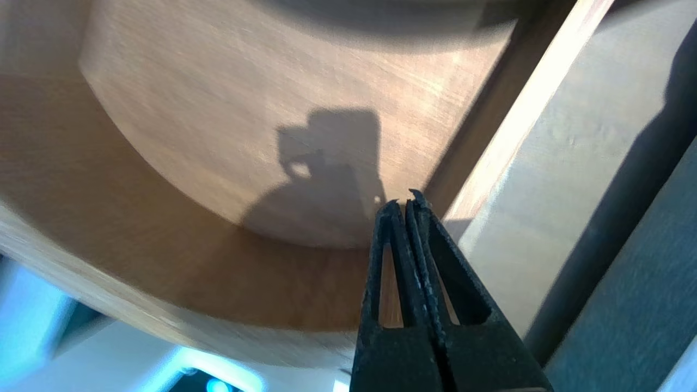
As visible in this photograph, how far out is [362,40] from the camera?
0.218 m

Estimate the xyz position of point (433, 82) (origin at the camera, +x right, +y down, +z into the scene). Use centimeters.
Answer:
(5.2, -7.2, 21.9)

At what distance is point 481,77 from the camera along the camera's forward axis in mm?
213

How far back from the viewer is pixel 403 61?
0.717ft

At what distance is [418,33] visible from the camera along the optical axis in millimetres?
213

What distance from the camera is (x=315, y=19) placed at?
21.7 centimetres

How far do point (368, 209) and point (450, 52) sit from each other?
108 mm

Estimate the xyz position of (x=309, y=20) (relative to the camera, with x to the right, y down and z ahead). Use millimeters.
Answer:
(-25, -110, 216)

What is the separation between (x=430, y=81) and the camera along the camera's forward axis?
219mm

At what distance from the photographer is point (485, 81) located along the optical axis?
0.696ft

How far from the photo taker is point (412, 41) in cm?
21.5

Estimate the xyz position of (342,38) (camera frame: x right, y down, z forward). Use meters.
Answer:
(-0.005, -0.099, 0.218)

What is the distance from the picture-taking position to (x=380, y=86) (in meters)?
0.223
